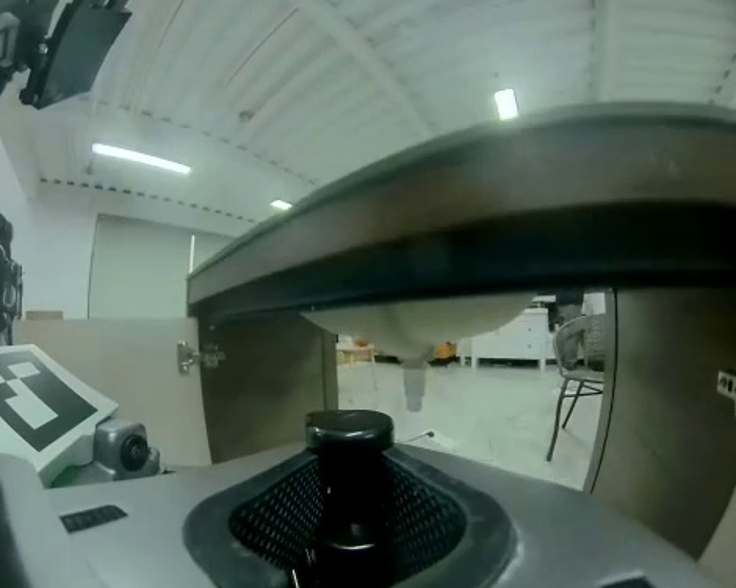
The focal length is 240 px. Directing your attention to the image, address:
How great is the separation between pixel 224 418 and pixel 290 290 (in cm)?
42.7

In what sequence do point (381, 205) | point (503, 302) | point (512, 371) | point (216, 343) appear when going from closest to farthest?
point (381, 205)
point (503, 302)
point (216, 343)
point (512, 371)

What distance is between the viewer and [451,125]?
2468mm

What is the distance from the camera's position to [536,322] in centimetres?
275.9

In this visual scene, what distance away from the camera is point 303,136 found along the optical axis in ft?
8.428

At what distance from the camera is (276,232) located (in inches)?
9.32

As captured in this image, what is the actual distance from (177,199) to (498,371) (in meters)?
5.715

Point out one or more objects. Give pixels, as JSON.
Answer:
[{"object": "bottle", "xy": [349, 515]}]

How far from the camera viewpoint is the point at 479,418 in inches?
54.38

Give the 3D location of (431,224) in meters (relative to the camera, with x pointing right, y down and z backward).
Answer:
(0.040, -0.044, -0.147)

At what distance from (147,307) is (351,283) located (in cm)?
462.3

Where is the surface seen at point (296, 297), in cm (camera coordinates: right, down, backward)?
(-7.2, 0.3, -23.4)

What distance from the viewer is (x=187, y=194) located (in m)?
3.266

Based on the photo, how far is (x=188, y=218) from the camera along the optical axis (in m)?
3.644

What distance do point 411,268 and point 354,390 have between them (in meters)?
2.271

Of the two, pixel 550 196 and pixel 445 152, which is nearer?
pixel 550 196

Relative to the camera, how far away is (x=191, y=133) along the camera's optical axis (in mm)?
2067

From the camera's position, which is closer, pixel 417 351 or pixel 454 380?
pixel 417 351
